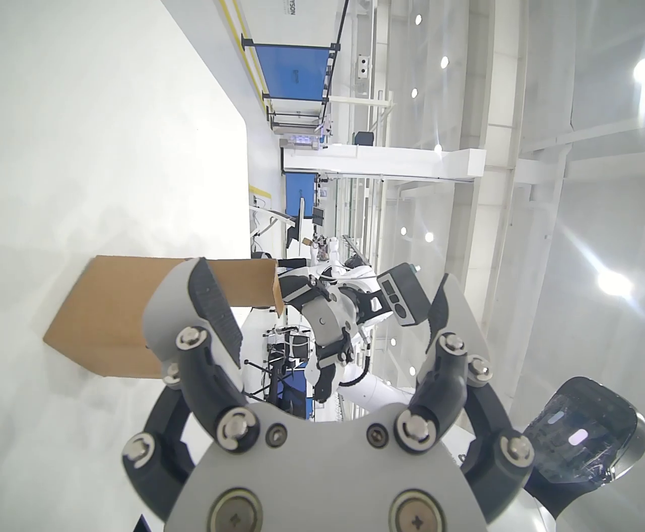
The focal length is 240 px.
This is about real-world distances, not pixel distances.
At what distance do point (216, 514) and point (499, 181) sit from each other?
208.08 inches

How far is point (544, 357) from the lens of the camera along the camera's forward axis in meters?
3.718

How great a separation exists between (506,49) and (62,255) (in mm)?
5931

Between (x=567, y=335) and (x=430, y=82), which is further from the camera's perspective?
(x=430, y=82)

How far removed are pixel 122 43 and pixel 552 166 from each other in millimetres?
5255

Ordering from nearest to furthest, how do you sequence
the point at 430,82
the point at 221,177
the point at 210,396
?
1. the point at 210,396
2. the point at 221,177
3. the point at 430,82

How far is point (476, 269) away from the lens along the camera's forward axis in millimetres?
4379

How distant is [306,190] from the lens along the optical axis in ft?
18.211

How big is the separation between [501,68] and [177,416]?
5741 millimetres

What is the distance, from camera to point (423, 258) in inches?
220.81

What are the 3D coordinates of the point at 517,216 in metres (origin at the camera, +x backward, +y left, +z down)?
(-4.128, -3.331, -0.876)

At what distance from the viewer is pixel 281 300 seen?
271 mm

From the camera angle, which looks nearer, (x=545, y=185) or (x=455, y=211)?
(x=545, y=185)

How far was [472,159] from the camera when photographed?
397.1 centimetres

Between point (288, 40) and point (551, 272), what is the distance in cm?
498.8

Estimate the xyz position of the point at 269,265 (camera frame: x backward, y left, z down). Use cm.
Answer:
(-22.4, 5.5, -0.1)

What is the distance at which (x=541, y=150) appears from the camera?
12.189 ft

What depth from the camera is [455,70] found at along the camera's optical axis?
4.278 metres

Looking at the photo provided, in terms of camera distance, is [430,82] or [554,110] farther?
[430,82]

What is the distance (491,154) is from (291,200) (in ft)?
12.995

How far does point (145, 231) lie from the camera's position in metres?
0.273

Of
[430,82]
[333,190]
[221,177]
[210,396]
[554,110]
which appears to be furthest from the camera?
[333,190]

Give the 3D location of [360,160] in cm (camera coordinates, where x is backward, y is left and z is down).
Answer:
(-463.7, -60.5, -203.6)
